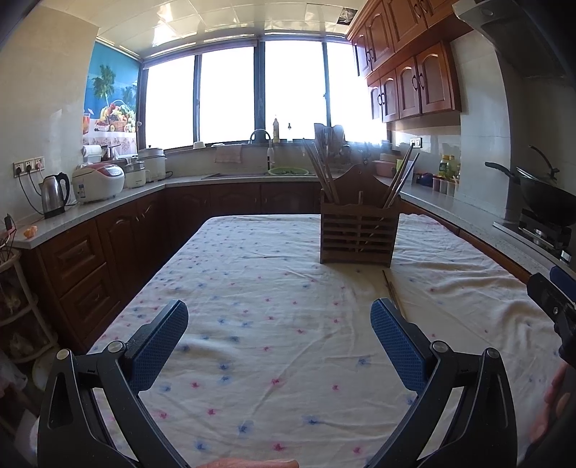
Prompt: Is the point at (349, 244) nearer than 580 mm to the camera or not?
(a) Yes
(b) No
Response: a

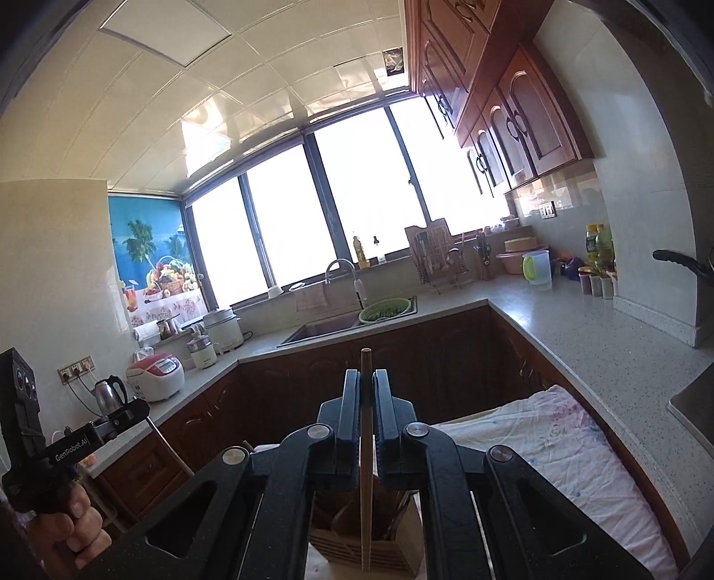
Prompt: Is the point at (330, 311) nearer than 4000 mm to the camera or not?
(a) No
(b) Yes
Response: b

